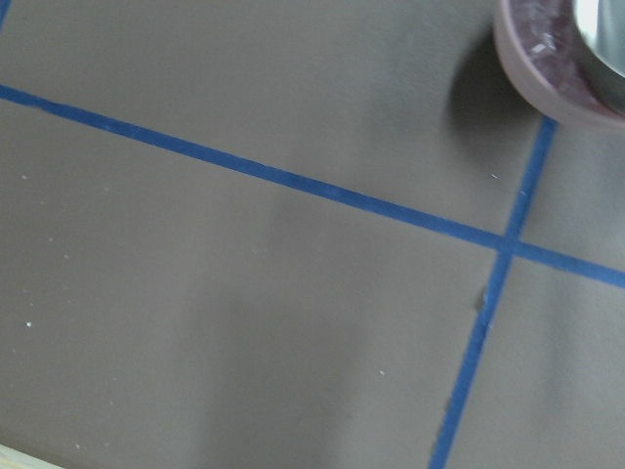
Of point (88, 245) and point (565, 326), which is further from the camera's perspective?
point (88, 245)

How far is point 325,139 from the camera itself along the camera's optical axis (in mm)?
308

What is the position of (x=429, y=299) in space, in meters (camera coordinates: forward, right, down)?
(0.295, 0.075, 0.043)

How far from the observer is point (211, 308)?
30.8cm

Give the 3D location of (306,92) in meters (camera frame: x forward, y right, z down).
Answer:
(0.312, -0.005, -0.097)

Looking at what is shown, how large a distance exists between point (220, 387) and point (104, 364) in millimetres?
83

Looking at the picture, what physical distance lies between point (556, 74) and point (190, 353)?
27.5cm

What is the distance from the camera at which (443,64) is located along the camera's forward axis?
0.304 metres

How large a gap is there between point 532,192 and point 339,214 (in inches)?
4.98

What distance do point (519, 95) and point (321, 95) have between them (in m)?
0.131

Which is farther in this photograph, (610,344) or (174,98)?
(174,98)

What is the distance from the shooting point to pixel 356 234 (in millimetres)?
302

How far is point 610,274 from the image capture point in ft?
0.941

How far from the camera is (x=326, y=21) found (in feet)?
1.030

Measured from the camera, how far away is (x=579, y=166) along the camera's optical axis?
0.293 m

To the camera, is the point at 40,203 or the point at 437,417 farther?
the point at 40,203

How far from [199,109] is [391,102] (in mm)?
133

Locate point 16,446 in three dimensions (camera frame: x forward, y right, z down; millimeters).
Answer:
(314, -208, 149)

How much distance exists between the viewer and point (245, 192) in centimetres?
31.1

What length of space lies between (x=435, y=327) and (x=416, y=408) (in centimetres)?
5.3

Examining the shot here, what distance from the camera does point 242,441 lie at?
30.0 centimetres
